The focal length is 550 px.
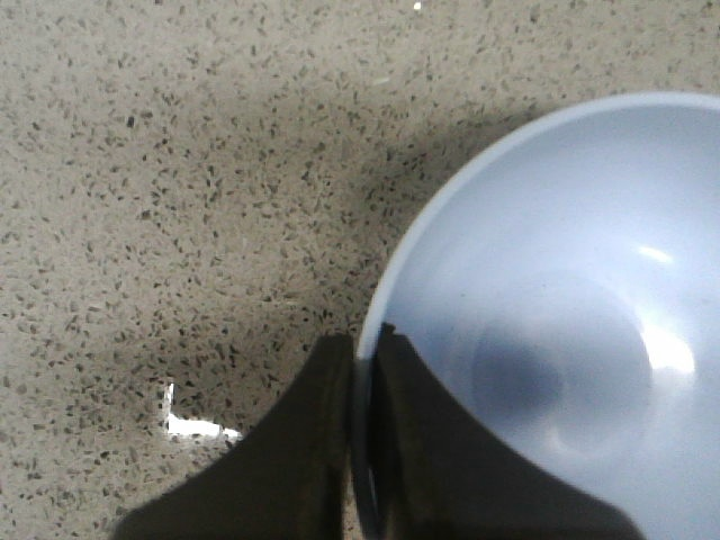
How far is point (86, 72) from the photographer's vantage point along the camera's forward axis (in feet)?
0.549

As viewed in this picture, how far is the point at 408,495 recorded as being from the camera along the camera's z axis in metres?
0.066

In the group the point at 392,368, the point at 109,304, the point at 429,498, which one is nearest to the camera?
the point at 429,498

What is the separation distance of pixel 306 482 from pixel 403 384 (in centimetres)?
3.2

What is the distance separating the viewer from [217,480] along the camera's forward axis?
0.221 ft

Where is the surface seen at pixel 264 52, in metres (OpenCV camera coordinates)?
(-0.029, -0.059, 0.170)

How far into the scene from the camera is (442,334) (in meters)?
0.156

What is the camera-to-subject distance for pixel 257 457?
0.073 m

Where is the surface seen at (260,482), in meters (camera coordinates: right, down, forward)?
(-0.012, 0.029, 0.067)

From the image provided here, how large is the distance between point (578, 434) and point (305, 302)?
9.0 cm

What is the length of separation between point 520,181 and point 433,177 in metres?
0.035

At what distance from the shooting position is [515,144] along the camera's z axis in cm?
12.0

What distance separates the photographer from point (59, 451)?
0.520 feet

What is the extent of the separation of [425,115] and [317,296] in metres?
0.065

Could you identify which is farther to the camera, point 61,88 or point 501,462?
point 61,88

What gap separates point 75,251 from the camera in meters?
0.163

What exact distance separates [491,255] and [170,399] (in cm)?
10.1

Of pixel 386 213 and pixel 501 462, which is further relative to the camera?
pixel 386 213

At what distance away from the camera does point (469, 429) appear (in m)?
0.082

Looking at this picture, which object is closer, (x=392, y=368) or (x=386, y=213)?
(x=392, y=368)

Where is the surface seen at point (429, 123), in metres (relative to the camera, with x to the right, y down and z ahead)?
(0.021, -0.038, 0.170)

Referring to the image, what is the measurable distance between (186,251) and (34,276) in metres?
0.044

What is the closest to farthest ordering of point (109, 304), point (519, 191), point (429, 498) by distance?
point (429, 498) < point (519, 191) < point (109, 304)
